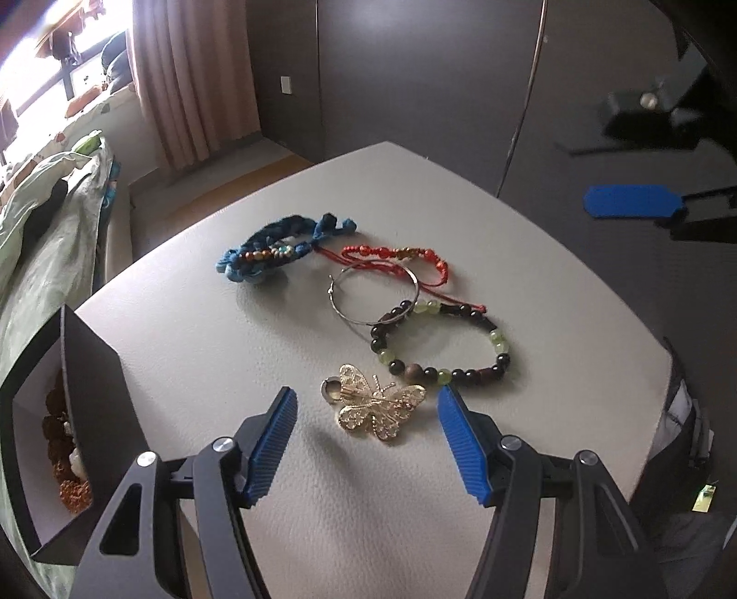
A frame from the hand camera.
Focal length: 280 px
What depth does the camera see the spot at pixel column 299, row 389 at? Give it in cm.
about 13.4 centimetres
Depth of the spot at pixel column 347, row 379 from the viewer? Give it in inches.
about 5.3 inches
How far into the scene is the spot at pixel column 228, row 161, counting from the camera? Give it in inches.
about 47.0 inches
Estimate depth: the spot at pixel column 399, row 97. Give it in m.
about 0.584 metres
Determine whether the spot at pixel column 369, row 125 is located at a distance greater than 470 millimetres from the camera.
yes
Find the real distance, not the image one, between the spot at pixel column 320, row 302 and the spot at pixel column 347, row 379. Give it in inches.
about 2.0 inches
